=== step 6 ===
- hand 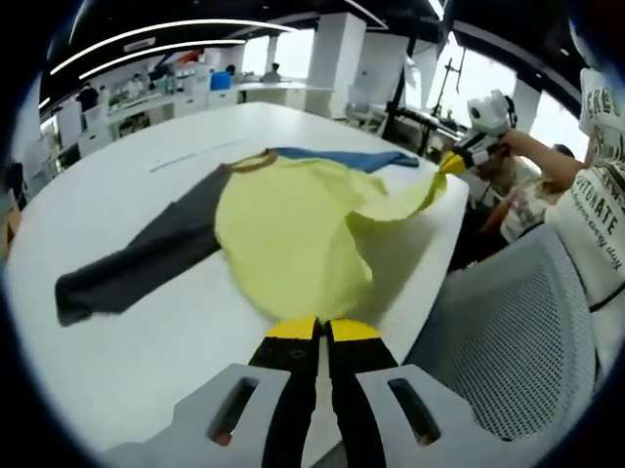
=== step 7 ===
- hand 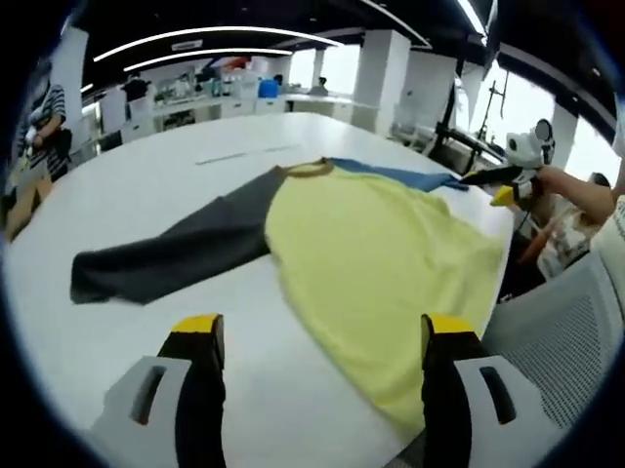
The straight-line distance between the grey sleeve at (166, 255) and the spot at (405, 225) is 32.7 centimeters.
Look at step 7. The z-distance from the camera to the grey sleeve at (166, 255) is 18.5 centimeters.
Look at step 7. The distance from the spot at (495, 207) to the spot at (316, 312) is 60.5 centimeters.
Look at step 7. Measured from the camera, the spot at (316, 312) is 17.6 centimeters away.
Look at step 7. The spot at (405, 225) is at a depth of 30.1 centimeters.
